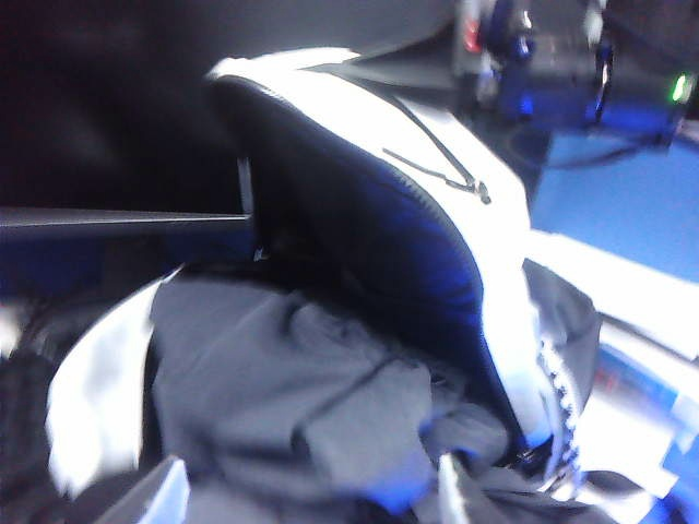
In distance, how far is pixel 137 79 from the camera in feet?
1.438

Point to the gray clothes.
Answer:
(296,393)

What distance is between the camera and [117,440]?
305 mm

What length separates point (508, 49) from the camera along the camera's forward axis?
0.878 feet

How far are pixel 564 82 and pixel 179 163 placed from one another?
363mm

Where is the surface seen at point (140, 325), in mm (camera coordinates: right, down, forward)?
(-163, 47, 371)

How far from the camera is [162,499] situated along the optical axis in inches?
3.26

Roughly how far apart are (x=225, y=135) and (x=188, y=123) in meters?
0.041

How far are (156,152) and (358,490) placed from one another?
36.9 cm

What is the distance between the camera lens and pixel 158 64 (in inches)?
17.55

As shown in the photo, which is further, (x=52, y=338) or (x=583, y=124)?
(x=52, y=338)

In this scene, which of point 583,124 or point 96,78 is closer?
point 583,124

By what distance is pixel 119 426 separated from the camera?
1.029 feet

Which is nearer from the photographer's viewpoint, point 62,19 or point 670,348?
point 62,19

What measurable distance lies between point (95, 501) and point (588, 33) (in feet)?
1.197

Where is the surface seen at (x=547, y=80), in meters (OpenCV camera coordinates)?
(0.103, -0.100, 0.272)

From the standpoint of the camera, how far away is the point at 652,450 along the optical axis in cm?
53.3

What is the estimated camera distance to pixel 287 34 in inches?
20.30
